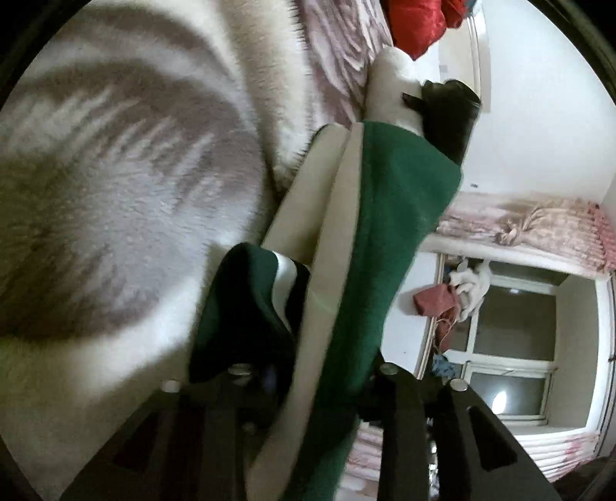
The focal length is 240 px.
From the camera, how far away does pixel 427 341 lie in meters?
1.256

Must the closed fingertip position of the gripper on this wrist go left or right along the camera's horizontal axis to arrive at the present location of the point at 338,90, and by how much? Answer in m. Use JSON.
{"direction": "right", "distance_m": 0.030}

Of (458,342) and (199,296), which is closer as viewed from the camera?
(199,296)

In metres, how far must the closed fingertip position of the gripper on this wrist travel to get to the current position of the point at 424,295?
1.410

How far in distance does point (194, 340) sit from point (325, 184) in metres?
0.105

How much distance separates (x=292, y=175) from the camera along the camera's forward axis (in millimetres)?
139

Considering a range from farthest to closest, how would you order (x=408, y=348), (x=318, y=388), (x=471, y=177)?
(x=471, y=177)
(x=408, y=348)
(x=318, y=388)

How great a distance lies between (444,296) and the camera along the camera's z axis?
1346 mm

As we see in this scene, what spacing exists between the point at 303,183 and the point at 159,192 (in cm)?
8.4

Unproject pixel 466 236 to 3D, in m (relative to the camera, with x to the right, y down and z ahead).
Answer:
(0.992, -0.164, 1.256)

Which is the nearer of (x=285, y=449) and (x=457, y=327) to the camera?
(x=285, y=449)

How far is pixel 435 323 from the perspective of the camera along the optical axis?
133.5 cm

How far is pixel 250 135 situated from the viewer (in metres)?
0.099

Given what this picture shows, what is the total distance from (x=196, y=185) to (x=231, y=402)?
3.07 inches

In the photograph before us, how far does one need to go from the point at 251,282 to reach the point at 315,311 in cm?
2.9

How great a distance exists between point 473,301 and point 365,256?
190.5cm

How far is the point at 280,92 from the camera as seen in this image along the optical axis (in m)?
0.110

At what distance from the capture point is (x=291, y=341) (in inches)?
3.89

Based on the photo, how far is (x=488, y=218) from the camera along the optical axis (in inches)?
49.55

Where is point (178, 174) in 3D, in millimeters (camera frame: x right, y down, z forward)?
(-46, -31, 71)

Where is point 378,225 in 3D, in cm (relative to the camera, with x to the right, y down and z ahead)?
(3.2, -1.7, 10.5)

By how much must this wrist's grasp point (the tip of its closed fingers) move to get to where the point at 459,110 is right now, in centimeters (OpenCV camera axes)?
(17.2, -20.7, 5.8)

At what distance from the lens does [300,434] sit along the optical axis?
0.078m

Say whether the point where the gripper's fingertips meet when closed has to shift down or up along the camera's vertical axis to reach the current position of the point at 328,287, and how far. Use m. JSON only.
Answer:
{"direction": "up", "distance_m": 0.024}

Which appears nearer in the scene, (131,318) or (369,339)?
(131,318)

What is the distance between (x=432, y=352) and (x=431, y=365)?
8.9 centimetres

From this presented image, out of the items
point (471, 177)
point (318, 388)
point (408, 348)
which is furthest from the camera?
point (471, 177)
